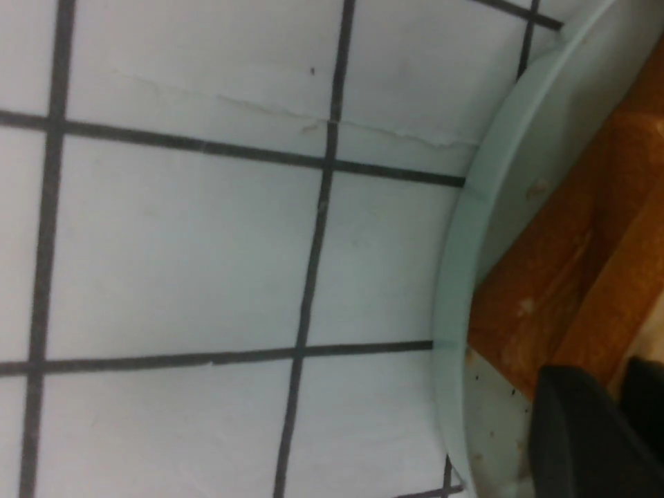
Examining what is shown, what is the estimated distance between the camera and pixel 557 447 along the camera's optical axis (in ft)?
0.313

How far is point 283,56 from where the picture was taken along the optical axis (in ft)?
0.403

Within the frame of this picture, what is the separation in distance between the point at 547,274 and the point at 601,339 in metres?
0.028

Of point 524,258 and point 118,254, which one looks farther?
point 524,258

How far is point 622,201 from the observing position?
132 millimetres

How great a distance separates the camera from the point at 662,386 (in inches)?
4.02

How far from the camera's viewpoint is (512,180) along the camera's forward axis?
0.152 meters

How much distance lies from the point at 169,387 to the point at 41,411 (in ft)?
0.073

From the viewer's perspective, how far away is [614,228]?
132 mm

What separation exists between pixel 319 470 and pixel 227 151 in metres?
0.077

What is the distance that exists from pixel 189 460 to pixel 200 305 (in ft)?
0.107

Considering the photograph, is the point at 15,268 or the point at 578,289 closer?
the point at 15,268

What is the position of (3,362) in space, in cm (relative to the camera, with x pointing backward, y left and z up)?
(-10.8, 5.5, -1.9)

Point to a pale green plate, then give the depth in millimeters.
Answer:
(465,227), 146 millimeters

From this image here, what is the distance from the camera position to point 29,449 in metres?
0.112

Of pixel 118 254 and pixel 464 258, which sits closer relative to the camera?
pixel 118 254

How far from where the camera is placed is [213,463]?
0.431 feet

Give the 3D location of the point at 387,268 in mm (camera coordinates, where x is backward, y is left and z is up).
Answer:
(-145, -13, -5)
